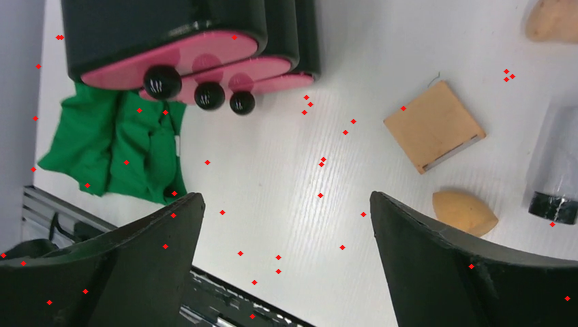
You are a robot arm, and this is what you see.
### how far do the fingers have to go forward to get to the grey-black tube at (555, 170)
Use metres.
0.061 meters.

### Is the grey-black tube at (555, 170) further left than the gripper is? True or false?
False.

